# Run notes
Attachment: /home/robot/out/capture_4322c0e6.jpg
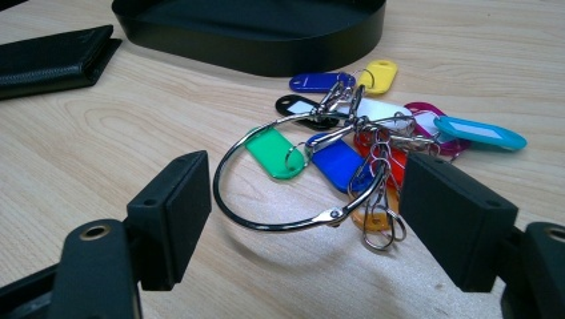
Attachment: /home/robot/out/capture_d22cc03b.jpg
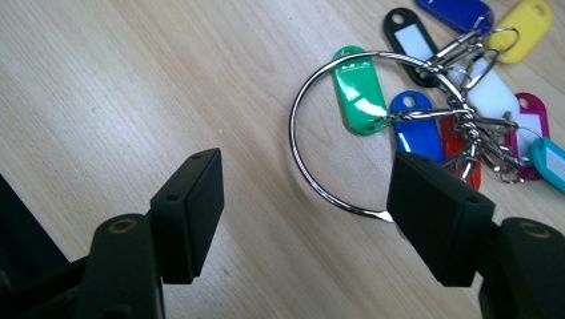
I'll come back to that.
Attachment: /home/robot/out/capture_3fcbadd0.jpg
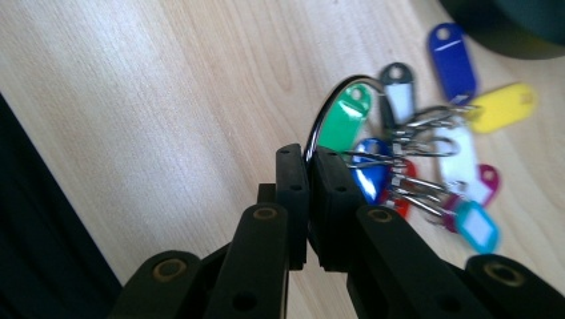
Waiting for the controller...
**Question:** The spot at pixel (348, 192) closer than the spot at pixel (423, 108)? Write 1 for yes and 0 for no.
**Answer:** 1

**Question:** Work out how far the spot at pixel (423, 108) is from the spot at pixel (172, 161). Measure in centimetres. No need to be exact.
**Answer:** 15 cm

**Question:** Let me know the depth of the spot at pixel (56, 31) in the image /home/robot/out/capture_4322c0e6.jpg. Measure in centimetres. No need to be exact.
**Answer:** 35 cm

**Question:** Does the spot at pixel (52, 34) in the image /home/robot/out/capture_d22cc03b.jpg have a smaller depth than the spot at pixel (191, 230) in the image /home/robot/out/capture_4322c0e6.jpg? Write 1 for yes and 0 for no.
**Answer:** 0

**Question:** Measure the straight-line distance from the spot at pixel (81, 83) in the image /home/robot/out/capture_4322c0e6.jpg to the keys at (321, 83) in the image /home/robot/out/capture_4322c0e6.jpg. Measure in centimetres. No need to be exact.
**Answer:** 20 cm

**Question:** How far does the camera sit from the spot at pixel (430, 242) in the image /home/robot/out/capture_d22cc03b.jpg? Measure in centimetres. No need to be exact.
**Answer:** 8 cm

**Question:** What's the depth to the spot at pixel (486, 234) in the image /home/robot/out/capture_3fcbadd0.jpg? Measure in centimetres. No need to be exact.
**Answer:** 17 cm

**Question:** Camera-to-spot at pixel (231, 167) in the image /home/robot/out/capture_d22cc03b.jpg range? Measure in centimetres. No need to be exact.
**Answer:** 15 cm

